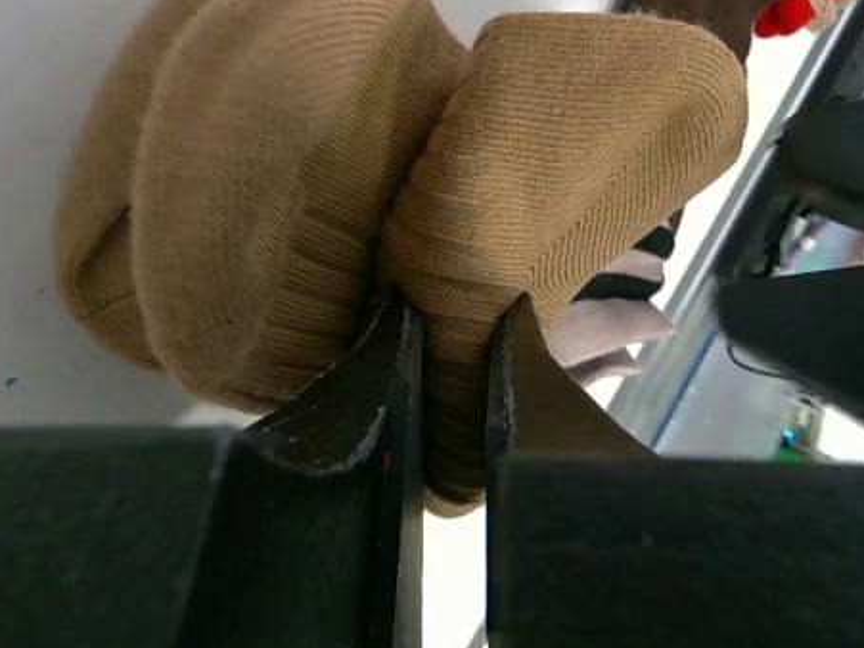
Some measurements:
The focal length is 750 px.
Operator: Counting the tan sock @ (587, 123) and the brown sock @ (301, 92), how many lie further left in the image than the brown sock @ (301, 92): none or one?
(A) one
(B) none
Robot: (B) none
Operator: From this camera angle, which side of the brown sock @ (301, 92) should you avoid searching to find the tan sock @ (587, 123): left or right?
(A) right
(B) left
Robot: (B) left
